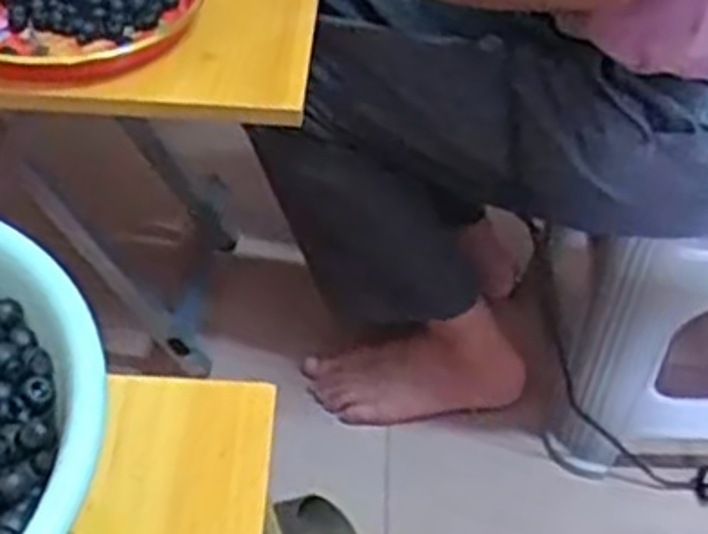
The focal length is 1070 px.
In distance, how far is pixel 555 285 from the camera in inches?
47.39

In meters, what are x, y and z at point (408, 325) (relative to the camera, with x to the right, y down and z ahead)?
(0.058, 0.063, 1.177)

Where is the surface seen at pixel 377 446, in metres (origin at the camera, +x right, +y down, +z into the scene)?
(0.024, 0.191, 1.165)

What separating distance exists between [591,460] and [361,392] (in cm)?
25.7

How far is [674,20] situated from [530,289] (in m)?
0.41

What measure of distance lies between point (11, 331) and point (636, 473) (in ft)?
2.79

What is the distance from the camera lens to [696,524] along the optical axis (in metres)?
1.16

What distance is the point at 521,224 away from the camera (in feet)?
4.01

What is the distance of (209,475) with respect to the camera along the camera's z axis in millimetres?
534

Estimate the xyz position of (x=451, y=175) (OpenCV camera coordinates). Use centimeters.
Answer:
(9.2, -8.7, 102.0)

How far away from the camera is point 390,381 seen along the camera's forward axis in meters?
1.20

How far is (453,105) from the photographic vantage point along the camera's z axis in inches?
37.87

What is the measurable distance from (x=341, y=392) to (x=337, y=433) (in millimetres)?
68

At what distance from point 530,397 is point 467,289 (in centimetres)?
15.1

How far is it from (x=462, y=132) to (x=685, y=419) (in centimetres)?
39.6

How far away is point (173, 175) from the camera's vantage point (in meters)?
1.31

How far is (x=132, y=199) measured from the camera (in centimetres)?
134.3

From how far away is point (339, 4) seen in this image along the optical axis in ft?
3.53
